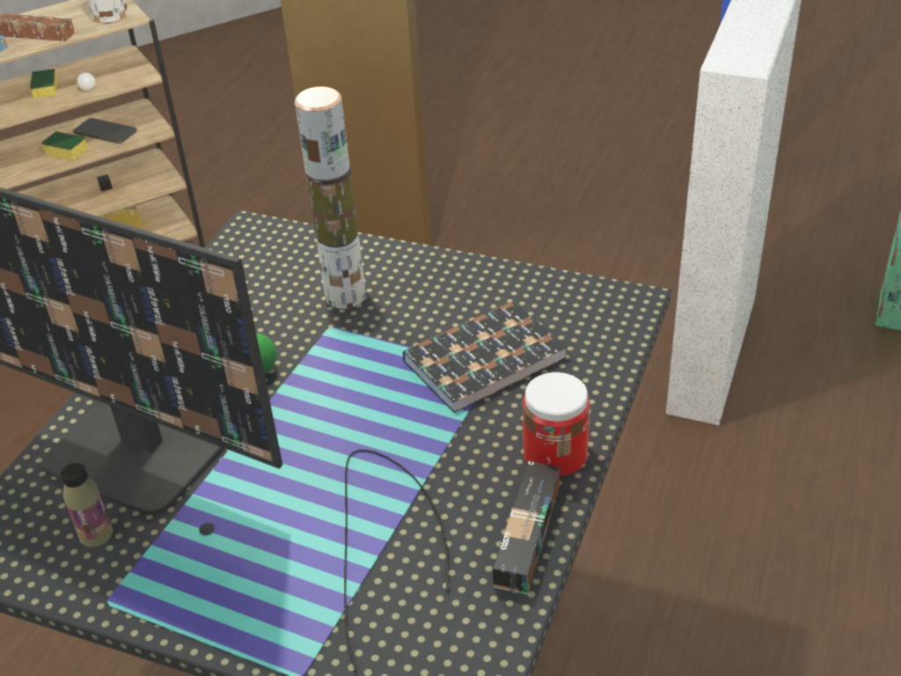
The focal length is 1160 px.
Where along the depth axis is the monitor at column 134, row 348, counting from the camera in feet? Number only.
4.8
Which is closer to where the photo was taken from, the book at column 484, row 356 or the bottle at column 85, row 506?
bottle
ok so the spot at column 456, row 476 and the spot at column 174, row 228, which one is further away from the camera in this shot
spot at column 174, row 228
Tell me which of the spot at column 311, row 333 and the spot at column 572, row 418 is more distant from the lens.
spot at column 311, row 333
Along the viewing direction, how far away is the spot at column 145, row 449 in feet? Number only.
5.3
Please verify whether the lens is less than 10 ft from the spot at column 351, row 369. Reply YES or NO.
YES
how far is it the book at column 484, row 356 to the bottle at column 85, row 506
Give it in feet. Number only.
2.0
What depth would a depth sensor at the camera report for the spot at column 58, row 470 in feet? Number only.
5.3
